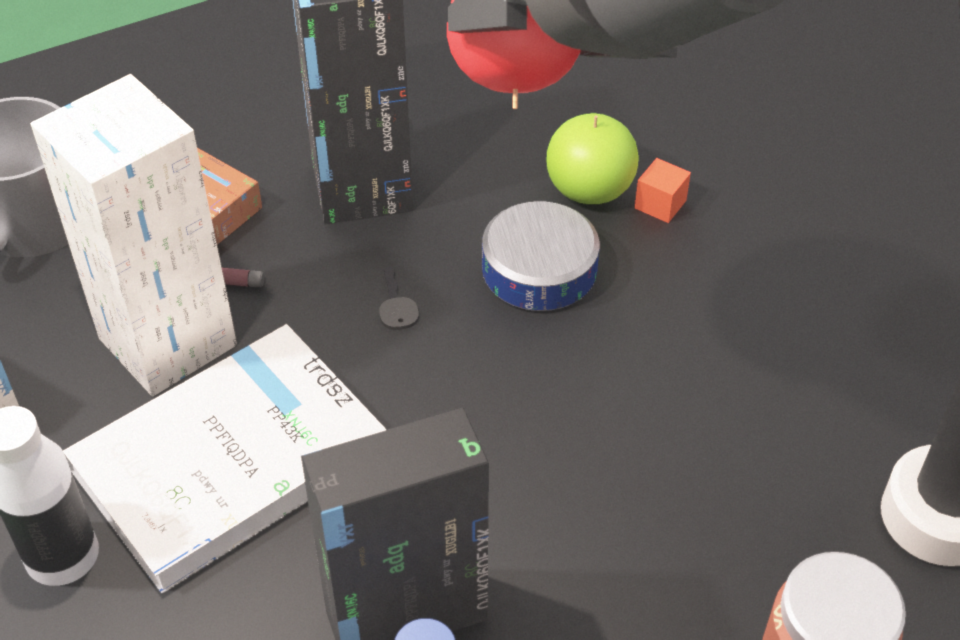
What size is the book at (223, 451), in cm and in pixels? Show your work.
Physical size ≈ 17.5 cm
Edge pixels: (110, 523), (338, 379)
Size in pixels = √((338 − 110)² + (523 − 379)²) = 270 px
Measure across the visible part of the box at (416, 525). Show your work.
Physical size ≈ 9.4 cm
Edge pixels: (315, 542), (488, 514)
Size in pixels = √((488 − 315)² + (542 − 514)²) = 175 px
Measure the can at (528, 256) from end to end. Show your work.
Physical size ≈ 8.3 cm
Edge pixels: (482, 256), (598, 256)
Size in pixels = 598 − 482 = 116 px
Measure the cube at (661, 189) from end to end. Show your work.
Physical size ≈ 4.0 cm
Edge pixels: (651, 214), (672, 165)
Size in pixels = √((672 − 651)² + (214 − 165)²) = 53 px
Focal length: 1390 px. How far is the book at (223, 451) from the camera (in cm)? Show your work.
Distance from the camera = focal length × physical size / size in pixels = 1390 × 17.5 / 270 = 90.1 cm
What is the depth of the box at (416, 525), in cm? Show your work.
Distance from the camera = focal length × physical size / size in pixels = 1390 × 9.4 / 175 = 74.7 cm
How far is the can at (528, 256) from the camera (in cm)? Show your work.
Distance from the camera = focal length × physical size / size in pixels = 1390 × 8.3 / 116 = 99.5 cm
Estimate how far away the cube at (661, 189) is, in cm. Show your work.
Distance from the camera = focal length × physical size / size in pixels = 1390 × 4.0 / 53 = 104.9 cm
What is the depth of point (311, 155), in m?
1.101
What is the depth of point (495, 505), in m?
0.898
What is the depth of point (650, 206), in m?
1.066
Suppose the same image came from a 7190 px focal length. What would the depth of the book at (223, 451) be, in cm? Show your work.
Distance from the camera = focal length × physical size / size in pixels = 7190 × 17.5 / 270 = 466.0 cm
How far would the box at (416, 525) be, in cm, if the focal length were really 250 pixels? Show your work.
Distance from the camera = focal length × physical size / size in pixels = 250 × 9.4 / 175 = 13.4 cm
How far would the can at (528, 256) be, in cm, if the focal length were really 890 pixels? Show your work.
Distance from the camera = focal length × physical size / size in pixels = 890 × 8.3 / 116 = 63.7 cm
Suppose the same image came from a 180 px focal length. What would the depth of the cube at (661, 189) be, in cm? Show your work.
Distance from the camera = focal length × physical size / size in pixels = 180 × 4.0 / 53 = 13.6 cm
